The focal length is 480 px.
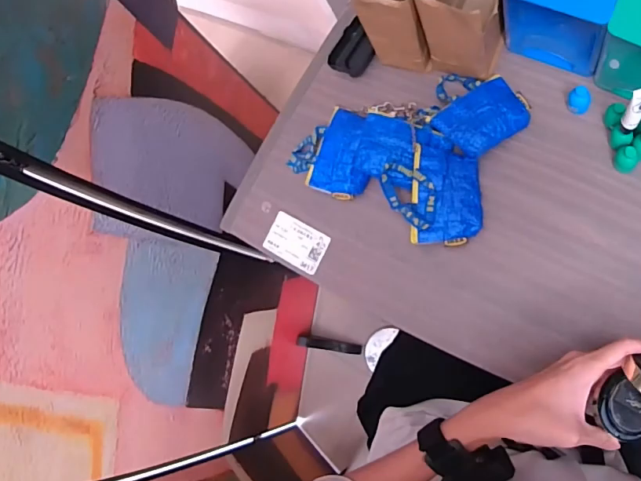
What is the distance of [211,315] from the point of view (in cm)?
86.0

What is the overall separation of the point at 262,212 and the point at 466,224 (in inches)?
10.38

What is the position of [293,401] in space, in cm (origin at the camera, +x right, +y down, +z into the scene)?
(-9.0, 42.0, 123.2)

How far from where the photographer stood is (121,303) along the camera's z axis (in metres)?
0.650

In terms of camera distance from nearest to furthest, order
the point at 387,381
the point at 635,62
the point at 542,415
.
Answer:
the point at 542,415 < the point at 635,62 < the point at 387,381

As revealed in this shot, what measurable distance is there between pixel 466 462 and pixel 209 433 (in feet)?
2.068

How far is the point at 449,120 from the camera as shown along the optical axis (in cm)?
51.5

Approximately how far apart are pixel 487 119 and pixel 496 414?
1.026ft

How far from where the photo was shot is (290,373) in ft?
3.940

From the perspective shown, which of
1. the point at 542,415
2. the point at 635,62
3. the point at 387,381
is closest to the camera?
the point at 542,415

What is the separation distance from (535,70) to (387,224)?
0.259 m

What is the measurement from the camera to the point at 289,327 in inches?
45.74

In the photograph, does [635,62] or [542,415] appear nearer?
[542,415]

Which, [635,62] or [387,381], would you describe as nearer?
[635,62]

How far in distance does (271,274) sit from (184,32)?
51.9 centimetres

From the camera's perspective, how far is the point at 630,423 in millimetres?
344

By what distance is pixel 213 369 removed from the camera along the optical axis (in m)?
0.884

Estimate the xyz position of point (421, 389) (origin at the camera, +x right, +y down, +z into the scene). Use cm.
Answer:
(14.2, 22.6, 69.2)

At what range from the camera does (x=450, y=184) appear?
499 millimetres

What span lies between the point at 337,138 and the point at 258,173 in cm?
12.7

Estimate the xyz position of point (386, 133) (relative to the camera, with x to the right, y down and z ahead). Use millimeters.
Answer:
(73, -122, 537)

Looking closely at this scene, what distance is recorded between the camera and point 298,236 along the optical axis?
0.593 m
